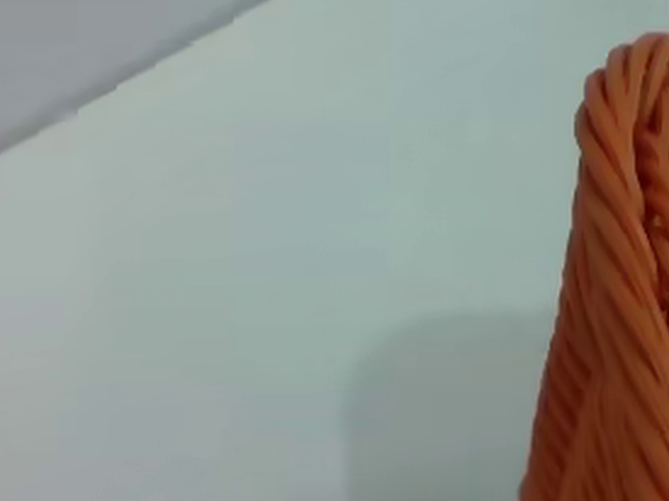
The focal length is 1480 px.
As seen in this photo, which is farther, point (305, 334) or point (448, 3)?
point (448, 3)

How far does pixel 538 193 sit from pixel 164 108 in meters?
0.14

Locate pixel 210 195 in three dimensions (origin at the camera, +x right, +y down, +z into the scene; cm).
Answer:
(-4.3, -1.9, 51.8)

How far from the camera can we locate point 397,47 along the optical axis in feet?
1.84

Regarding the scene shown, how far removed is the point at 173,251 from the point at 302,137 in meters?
0.07

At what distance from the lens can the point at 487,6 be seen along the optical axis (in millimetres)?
579

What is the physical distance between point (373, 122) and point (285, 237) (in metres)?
0.06

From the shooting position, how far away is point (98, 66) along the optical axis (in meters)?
0.56

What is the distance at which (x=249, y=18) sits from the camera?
574 mm

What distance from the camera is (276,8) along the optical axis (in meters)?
0.58

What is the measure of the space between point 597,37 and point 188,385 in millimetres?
218

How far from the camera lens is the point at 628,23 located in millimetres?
576

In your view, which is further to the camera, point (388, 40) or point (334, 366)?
point (388, 40)

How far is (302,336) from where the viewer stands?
1.571ft

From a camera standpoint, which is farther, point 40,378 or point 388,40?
point 388,40

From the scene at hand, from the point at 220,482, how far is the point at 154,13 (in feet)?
0.66

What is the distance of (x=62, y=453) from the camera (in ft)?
1.50

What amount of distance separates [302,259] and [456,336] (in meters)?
0.06

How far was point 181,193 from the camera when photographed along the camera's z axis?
519 millimetres

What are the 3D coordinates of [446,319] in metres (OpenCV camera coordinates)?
(0.036, 0.023, 0.481)

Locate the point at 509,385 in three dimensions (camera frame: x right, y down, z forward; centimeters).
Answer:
(5.5, 4.2, 46.3)
